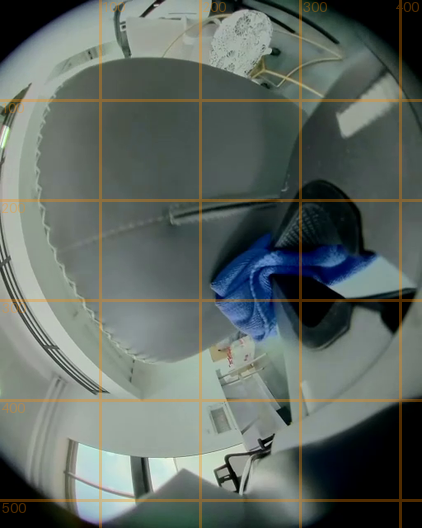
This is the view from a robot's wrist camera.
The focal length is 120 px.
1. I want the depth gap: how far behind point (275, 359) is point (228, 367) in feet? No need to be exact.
3 ft
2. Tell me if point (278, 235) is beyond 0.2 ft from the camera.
yes
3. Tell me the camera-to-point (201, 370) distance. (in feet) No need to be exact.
7 ft
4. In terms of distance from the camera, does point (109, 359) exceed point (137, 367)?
no
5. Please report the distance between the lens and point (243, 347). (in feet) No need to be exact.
6 ft
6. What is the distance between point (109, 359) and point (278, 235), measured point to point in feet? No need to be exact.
10 ft
